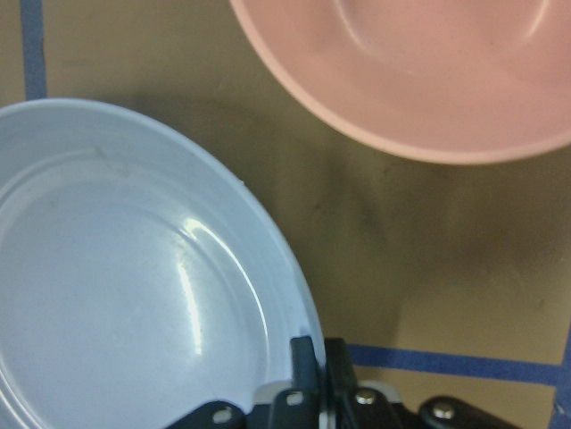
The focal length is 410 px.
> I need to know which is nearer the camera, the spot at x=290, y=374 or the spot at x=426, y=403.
The spot at x=426, y=403
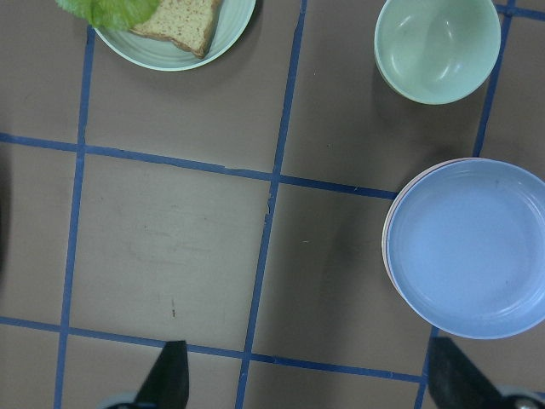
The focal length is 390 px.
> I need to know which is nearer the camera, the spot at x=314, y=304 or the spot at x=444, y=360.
The spot at x=444, y=360
